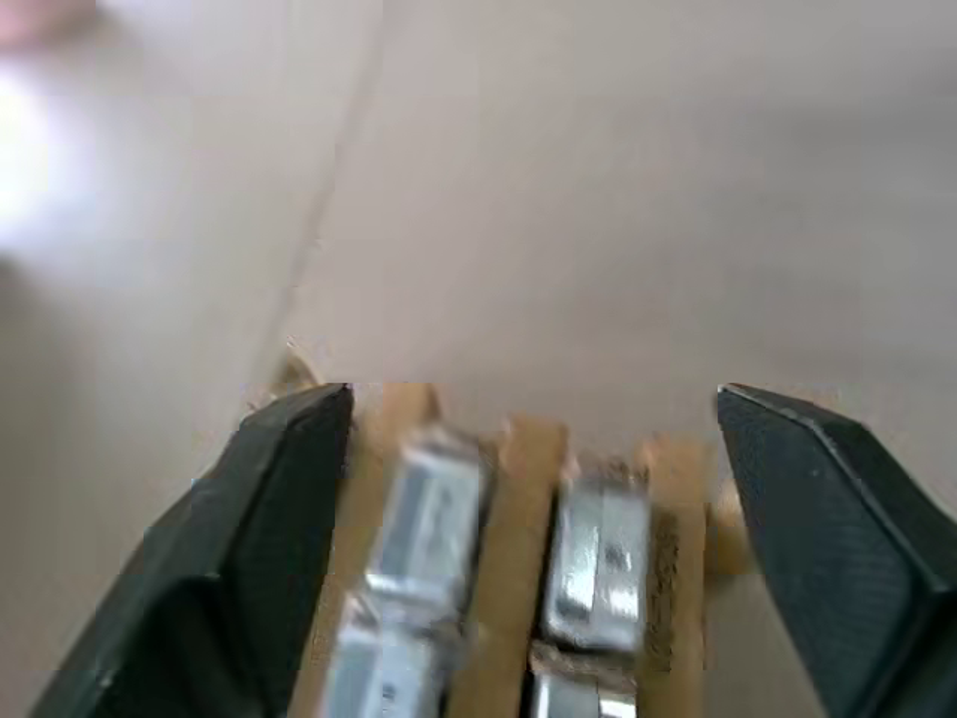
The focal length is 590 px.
- the cameras measured width: 2.4 centimeters
- the cameras long side: 4.6 centimeters
- measured distance the cameras to the tray strip: 3.2 centimeters
